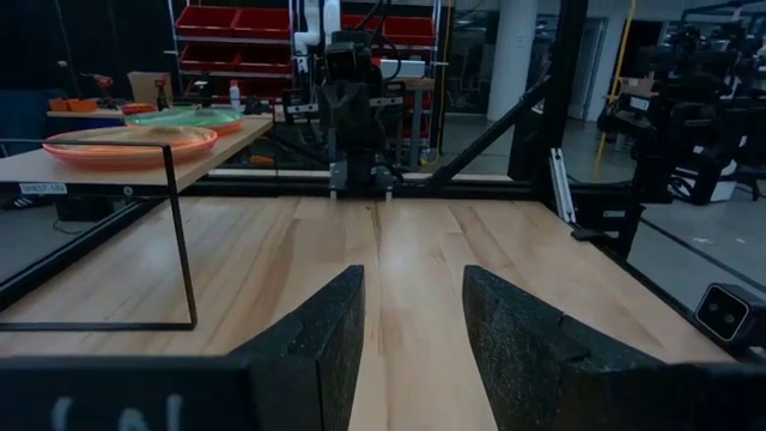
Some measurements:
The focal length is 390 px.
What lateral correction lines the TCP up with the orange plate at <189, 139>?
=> left by 9.0 in
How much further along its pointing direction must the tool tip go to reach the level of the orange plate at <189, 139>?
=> 13.2 in
